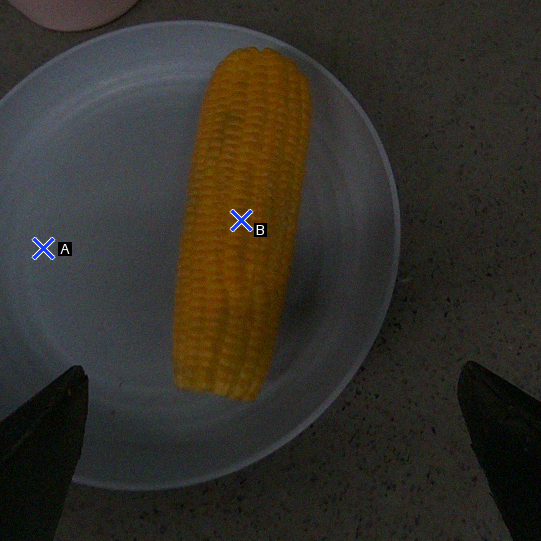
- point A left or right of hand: left
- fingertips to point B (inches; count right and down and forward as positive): [-0.2, 0.0, 3.4]
